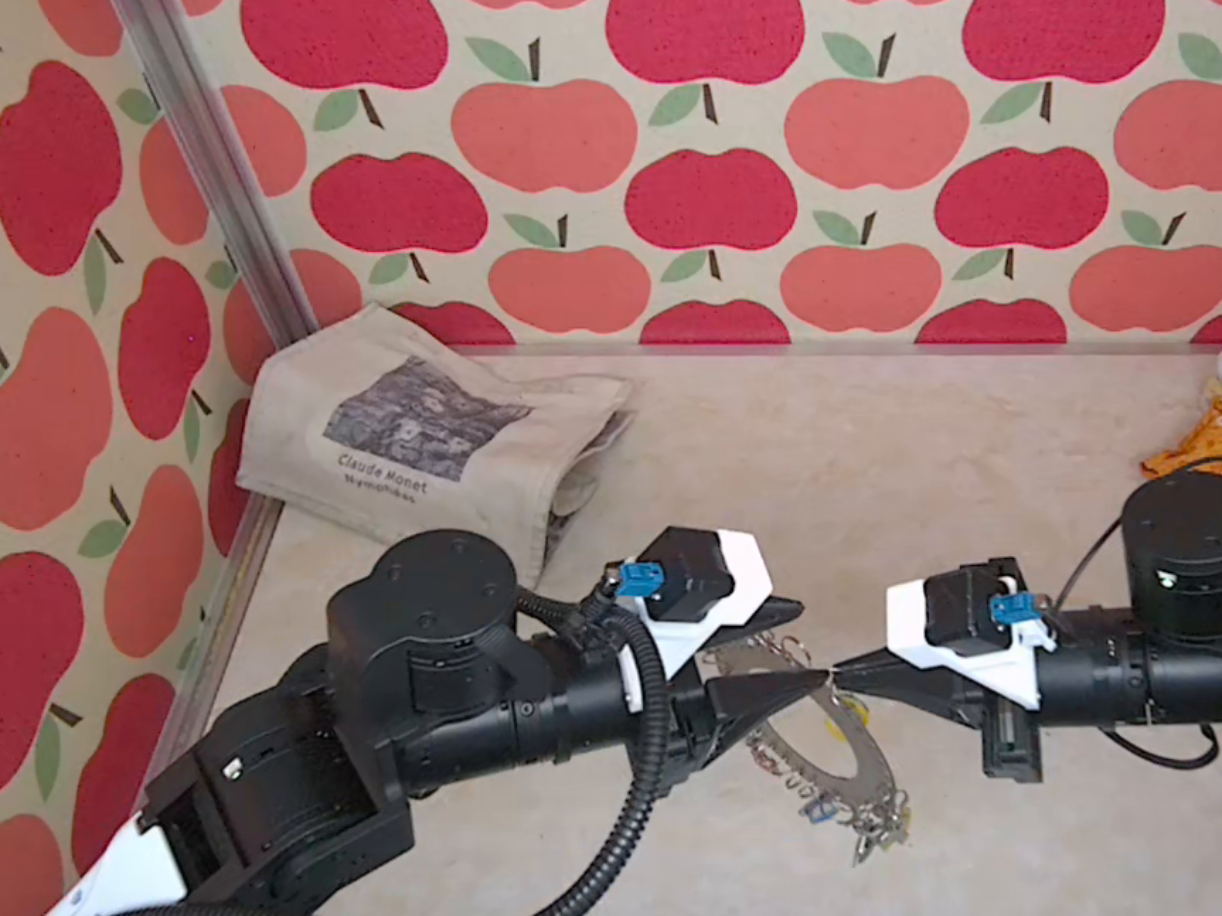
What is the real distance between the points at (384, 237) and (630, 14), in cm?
38.9
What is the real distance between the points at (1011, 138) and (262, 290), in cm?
84.8
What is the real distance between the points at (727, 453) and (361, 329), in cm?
45.0
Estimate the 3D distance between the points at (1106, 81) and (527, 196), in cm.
60.8
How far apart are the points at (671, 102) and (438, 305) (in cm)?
38.9
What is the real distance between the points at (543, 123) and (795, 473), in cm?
45.1
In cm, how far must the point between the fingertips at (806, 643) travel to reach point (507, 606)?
18.6
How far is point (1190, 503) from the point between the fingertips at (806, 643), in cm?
19.9
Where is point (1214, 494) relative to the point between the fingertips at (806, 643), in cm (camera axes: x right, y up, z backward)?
16.9, 8.1, 9.2
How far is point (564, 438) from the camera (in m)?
1.065
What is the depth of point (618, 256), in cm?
118.2
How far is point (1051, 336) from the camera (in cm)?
124.7
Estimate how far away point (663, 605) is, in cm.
42.0
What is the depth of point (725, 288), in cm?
122.4
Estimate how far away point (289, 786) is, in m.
0.410
